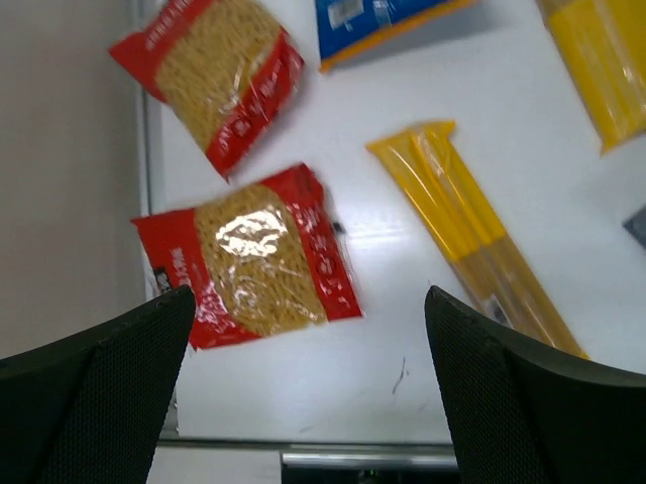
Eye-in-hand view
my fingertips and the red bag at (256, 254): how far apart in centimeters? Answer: 27.2 cm
